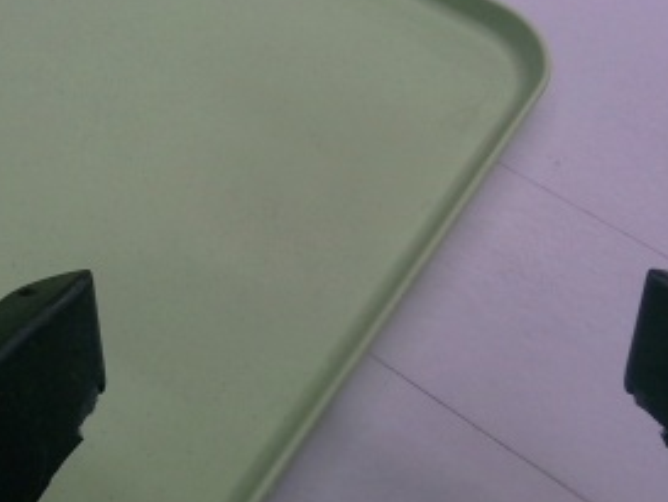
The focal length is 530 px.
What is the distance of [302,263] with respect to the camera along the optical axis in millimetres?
185

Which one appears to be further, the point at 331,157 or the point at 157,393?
the point at 331,157

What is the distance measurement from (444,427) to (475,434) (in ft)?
0.03

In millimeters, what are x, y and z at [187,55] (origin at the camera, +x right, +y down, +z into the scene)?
(-61, -81, 218)

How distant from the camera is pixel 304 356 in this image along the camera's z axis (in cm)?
17.2

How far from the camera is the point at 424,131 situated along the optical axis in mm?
208

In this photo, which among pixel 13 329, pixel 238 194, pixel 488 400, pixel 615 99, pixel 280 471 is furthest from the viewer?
pixel 615 99

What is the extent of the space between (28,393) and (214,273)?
0.372ft

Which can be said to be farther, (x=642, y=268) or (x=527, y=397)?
(x=642, y=268)

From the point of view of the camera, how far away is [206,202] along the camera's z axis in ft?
0.63

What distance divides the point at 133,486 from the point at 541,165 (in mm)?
181

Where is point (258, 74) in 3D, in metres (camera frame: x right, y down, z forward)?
(-0.031, -0.072, 0.215)

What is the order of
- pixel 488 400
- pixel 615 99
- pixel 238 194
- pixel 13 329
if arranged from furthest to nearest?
pixel 615 99, pixel 238 194, pixel 488 400, pixel 13 329

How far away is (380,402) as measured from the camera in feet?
0.55

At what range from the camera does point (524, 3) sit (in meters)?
0.24

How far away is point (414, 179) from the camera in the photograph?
0.654 ft

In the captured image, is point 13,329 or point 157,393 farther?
point 157,393

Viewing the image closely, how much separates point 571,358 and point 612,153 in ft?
0.28

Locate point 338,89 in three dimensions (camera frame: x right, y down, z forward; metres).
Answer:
(0.002, -0.065, 0.214)

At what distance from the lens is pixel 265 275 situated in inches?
7.17

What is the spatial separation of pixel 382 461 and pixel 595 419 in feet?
0.23

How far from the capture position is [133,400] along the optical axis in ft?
0.53

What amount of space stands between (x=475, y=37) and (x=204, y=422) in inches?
7.27
